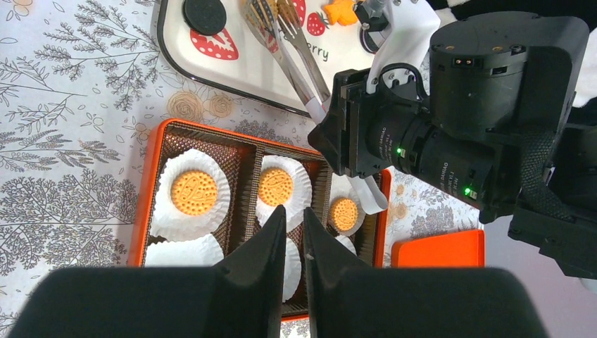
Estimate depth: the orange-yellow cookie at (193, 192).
32.4 cm
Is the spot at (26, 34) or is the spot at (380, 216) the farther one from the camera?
The spot at (380, 216)
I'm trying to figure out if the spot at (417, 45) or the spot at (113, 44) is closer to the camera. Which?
The spot at (417, 45)
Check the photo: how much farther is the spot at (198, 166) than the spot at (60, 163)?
6.3 cm
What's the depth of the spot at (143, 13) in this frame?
31.0 cm
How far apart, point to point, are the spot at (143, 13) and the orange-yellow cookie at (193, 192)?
19.3 cm
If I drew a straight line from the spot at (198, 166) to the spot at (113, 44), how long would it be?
14.5 cm
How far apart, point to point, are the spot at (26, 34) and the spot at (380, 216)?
43.6 cm
